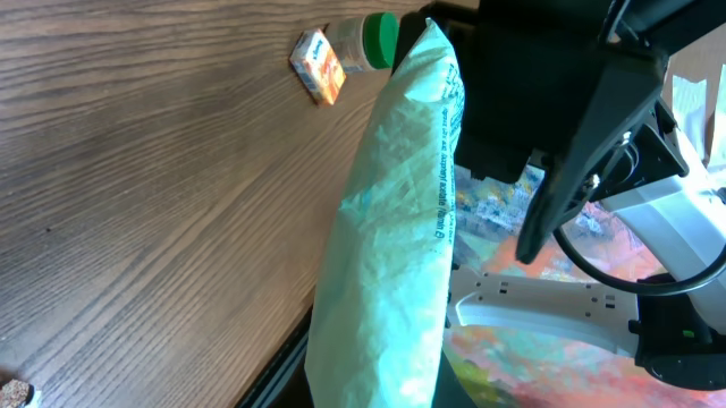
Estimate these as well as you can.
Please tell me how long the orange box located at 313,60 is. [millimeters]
About 79 millimeters, I think.
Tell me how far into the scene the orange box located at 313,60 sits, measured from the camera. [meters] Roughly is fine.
It's about 0.41 meters away.
